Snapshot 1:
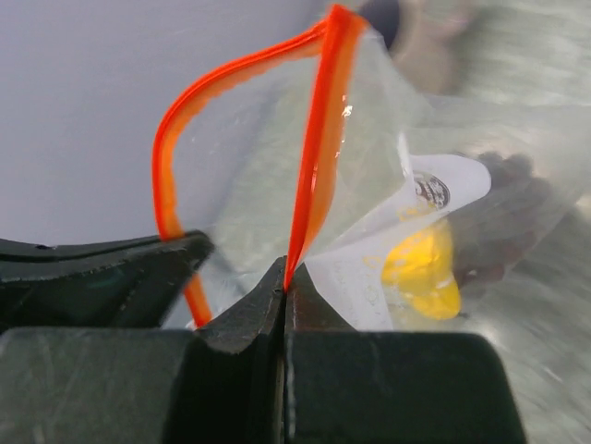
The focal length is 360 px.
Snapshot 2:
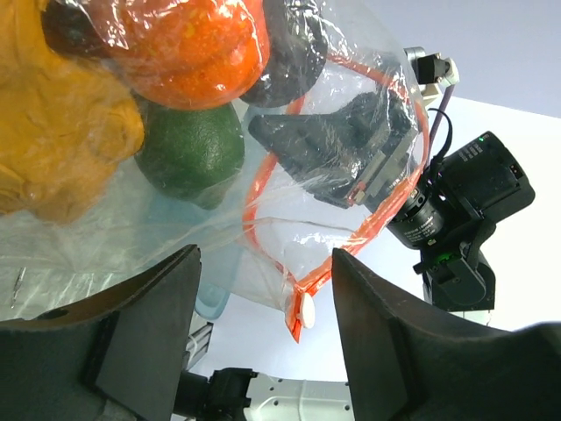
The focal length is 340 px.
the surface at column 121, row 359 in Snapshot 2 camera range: 3.0 in
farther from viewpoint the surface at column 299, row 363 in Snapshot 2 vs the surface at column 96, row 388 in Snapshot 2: the surface at column 299, row 363 in Snapshot 2
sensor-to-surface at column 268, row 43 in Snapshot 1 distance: 22.9 in
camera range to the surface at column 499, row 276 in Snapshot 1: 13.9 in
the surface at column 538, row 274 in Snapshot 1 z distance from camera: 13.1 in
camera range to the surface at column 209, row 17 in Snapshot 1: 20.0 in
